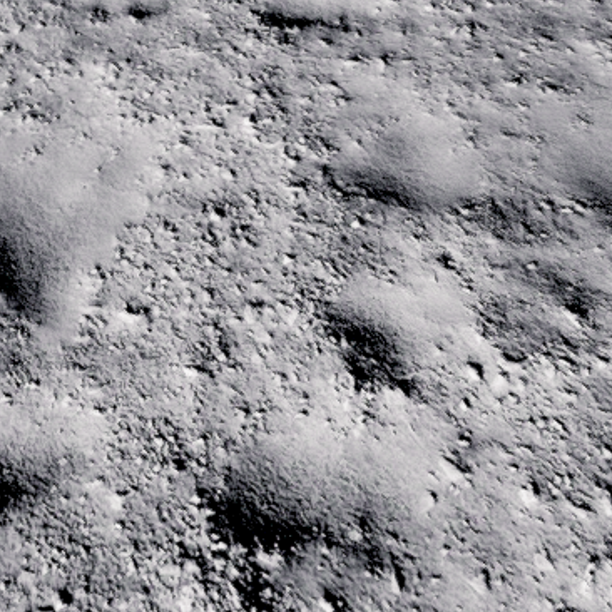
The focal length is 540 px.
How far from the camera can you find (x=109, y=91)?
4.49 m

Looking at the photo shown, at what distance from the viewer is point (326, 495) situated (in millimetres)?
2716

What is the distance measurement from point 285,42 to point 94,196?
2115mm

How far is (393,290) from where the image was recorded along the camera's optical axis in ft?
10.5

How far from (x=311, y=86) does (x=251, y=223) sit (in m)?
1.43

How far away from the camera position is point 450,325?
10.0ft

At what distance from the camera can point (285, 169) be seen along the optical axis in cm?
380

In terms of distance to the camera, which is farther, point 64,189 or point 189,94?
point 189,94

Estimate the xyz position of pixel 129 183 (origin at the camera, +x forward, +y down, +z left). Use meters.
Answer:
(3.95, -0.90, 1.26)

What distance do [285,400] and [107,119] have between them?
2799mm

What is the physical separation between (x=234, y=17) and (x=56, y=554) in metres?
4.39

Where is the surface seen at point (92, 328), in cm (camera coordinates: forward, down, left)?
(341, 12, 128)

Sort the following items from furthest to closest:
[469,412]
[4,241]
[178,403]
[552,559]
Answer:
1. [4,241]
2. [178,403]
3. [469,412]
4. [552,559]

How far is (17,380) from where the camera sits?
3.32 meters

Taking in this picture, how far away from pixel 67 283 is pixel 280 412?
1686 mm

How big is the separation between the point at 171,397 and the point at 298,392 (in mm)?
716

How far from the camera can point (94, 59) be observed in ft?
15.5

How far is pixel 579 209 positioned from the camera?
3295 millimetres

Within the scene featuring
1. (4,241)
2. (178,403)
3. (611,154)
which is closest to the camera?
(178,403)

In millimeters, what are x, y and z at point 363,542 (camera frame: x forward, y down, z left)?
(2574, 1102, -283)

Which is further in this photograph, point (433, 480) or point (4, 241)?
point (4, 241)

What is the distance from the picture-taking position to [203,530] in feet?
8.94
